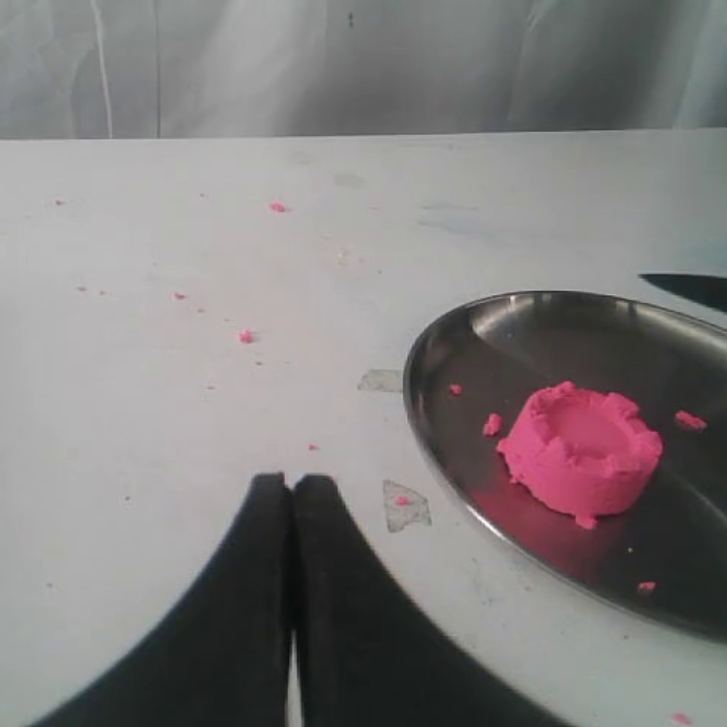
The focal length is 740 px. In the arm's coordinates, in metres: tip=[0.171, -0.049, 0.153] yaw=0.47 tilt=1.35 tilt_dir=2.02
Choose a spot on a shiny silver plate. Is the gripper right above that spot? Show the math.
Shiny silver plate: pixel (694, 536)
Spot straight below the gripper: below the image
Gap right in the image ≈ 0.206 m
Gap up in the image ≈ 0.154 m
Image right, in the arm's axes = (cos(yaw), sin(yaw)) = (cos(0.47), sin(0.47)) = (0.892, 0.453)
Image up, in the arm's axes = (-sin(yaw), cos(yaw)) = (-0.453, 0.892)
Move = gap right · image right + gap up · image up = 0.206 · (0.892, 0.453) + 0.154 · (-0.453, 0.892) = (0.114, 0.231) m
Goal = tip + move = (0.171, -0.049) + (0.114, 0.231) = (0.285, 0.182) m
Length of the move = √(0.114² + 0.231²) = 0.258 m
Lined up (within 0.02 m)? 0.258 ≥ 0.02, so no
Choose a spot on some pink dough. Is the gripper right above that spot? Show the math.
Pink dough: pixel (579, 447)
Spot straight below the gripper: below the image
Gap right in the image ≈ 0.151 m
Gap up in the image ≈ 0.178 m
Image right, in the arm's axes = (cos(yaw), sin(yaw)) = (cos(0.47), sin(0.47)) = (0.892, 0.453)
Image up, in the arm's axes = (-sin(yaw), cos(yaw)) = (-0.453, 0.892)
Move = gap right · image right + gap up · image up = 0.151 · (0.892, 0.453) + 0.178 · (-0.453, 0.892) = (0.054, 0.227) m
Goal = tip + move = (0.171, -0.049) + (0.054, 0.227) = (0.225, 0.178) m
Length of the move = √(0.054² + 0.227²) = 0.233 m
Lined up (within 0.02 m)? 0.233 ≥ 0.02, so no
